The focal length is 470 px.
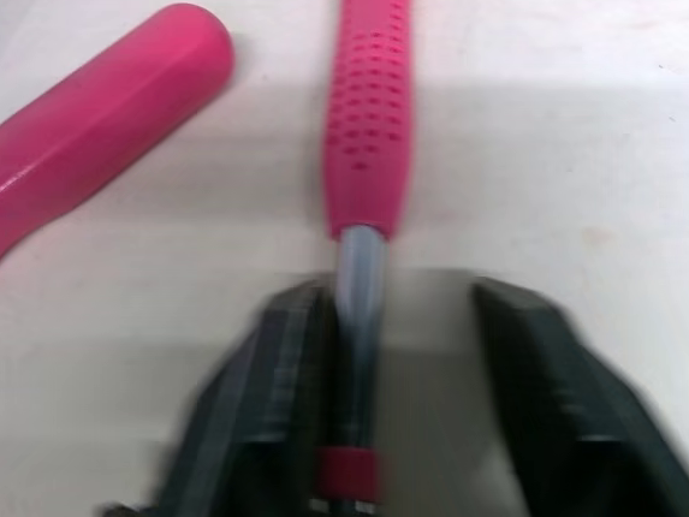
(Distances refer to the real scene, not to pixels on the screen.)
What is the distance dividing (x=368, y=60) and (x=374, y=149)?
27 mm

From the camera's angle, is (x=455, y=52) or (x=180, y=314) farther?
(x=455, y=52)

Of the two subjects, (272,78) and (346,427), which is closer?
(346,427)

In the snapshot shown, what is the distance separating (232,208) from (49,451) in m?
0.06

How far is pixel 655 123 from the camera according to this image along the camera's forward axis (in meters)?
0.12

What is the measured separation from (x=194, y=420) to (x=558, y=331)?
0.178ft

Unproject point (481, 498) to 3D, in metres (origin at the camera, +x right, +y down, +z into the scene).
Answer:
(0.024, 0.041, 0.079)

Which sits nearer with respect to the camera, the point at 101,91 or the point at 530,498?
the point at 530,498

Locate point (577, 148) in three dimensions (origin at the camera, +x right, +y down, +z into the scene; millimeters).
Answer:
(57, -27, 115)

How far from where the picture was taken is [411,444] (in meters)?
0.09

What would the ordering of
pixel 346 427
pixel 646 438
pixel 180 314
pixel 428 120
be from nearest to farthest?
1. pixel 646 438
2. pixel 346 427
3. pixel 180 314
4. pixel 428 120

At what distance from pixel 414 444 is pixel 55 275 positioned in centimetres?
8.8

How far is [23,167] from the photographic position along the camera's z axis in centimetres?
10.4

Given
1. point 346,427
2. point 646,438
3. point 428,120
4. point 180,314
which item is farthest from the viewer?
point 428,120

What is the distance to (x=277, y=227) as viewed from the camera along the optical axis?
0.11 metres

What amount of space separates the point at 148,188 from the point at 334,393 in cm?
7.2

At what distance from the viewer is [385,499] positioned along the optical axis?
8.2cm

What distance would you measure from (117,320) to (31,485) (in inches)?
1.34

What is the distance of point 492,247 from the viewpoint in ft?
0.34

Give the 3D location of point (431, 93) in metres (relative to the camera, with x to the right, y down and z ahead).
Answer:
(0.023, -0.044, 0.126)

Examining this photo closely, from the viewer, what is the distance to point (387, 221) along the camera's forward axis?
98mm

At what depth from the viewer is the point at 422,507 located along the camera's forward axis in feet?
0.26

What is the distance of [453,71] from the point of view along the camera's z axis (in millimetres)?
129
